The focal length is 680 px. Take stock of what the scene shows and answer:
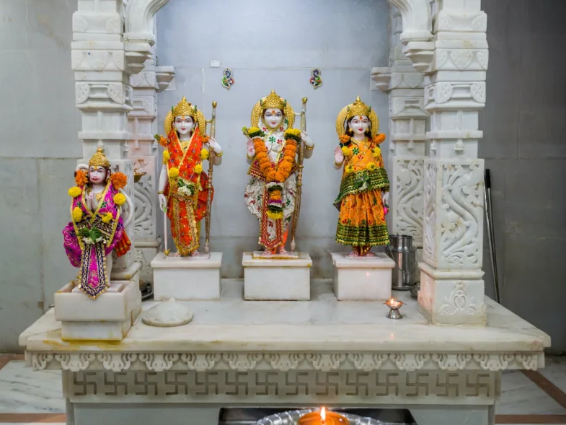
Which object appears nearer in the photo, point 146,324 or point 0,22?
point 146,324

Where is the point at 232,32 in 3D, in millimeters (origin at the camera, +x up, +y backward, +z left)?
(1551, -5856, 437)

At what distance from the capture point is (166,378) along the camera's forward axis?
4.22 meters

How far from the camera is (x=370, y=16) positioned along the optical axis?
19.3 ft

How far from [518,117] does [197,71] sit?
117 inches

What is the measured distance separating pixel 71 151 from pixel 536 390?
4.61m

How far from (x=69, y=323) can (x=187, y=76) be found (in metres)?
2.64

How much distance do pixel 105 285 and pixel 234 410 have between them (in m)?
1.67

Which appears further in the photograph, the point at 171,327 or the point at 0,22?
the point at 0,22

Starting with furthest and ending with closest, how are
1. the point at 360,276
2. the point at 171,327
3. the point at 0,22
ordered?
1. the point at 0,22
2. the point at 360,276
3. the point at 171,327

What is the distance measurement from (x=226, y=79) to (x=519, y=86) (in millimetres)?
2699

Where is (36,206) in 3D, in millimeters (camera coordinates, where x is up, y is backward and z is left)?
(60, -6290, 2303)

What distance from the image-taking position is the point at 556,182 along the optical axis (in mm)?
6359

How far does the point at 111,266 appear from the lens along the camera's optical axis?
4200 mm

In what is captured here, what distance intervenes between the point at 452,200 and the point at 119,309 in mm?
2147

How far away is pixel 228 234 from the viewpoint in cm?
602

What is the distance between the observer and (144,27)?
439 centimetres

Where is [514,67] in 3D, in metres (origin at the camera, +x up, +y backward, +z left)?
(1.33, -6.27, -2.13)

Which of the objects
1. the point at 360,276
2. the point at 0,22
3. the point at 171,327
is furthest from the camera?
the point at 0,22

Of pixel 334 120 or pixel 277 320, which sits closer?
pixel 277 320

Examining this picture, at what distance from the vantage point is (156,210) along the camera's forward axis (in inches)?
228

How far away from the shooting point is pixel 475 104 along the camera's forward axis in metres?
4.26

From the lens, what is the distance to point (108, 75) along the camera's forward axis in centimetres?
432
